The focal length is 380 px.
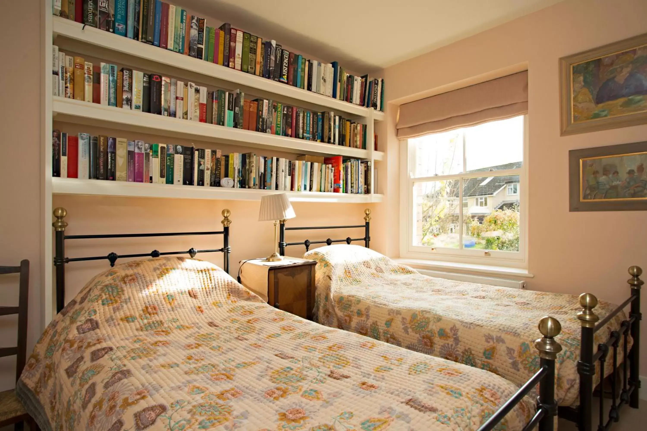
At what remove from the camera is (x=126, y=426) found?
100 centimetres

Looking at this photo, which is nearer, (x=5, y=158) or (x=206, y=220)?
(x=5, y=158)

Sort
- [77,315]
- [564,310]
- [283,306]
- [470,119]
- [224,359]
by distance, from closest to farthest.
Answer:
[224,359] < [77,315] < [564,310] < [283,306] < [470,119]

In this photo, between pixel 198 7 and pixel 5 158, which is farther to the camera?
pixel 198 7

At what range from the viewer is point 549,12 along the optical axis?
2.64 metres

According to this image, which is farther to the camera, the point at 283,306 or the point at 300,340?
the point at 283,306

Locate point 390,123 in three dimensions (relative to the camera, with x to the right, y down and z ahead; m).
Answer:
(0.65, -0.90, 3.68)

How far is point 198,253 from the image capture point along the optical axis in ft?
8.67

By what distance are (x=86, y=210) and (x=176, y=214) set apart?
0.52 meters

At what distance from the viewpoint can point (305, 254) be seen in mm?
2943

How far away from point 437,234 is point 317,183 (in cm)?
127

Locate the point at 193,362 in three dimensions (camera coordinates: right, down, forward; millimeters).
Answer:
(-471, 535, 1365)

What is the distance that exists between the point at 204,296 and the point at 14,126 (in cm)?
127

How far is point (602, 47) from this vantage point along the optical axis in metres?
2.42

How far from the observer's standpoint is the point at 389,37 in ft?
10.0

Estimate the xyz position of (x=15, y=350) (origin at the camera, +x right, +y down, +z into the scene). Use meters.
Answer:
(-1.45, 0.64, 1.78)

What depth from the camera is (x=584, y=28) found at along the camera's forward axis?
249 cm

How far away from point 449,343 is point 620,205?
1481mm

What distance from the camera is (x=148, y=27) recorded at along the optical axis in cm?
218

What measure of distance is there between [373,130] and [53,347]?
288 cm

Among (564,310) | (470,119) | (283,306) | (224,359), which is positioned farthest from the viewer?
(470,119)

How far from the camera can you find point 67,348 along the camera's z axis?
1529mm

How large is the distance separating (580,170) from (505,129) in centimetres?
76
